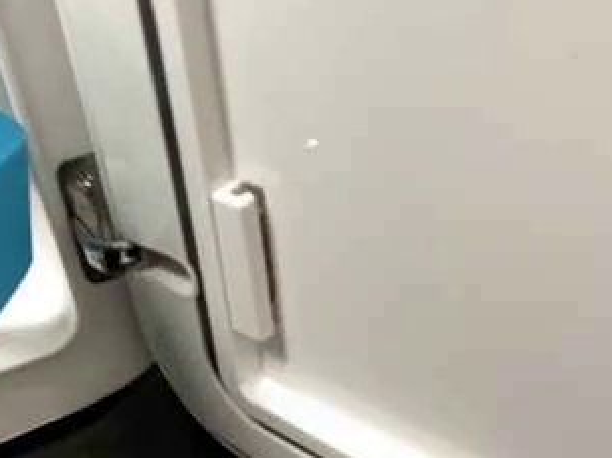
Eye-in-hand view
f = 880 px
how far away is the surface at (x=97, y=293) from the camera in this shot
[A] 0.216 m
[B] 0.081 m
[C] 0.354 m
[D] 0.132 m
A
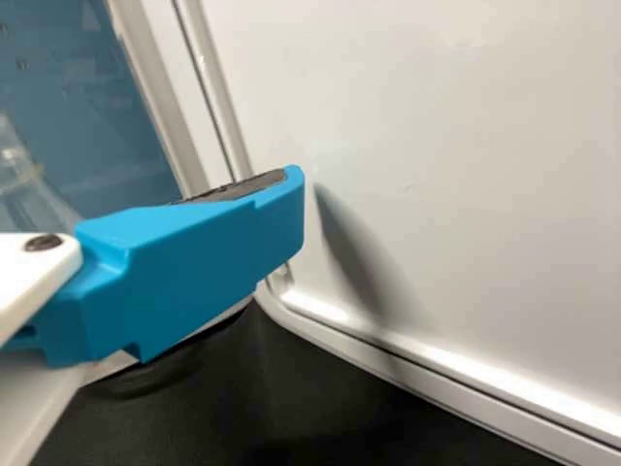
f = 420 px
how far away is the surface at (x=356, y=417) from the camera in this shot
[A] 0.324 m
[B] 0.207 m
B
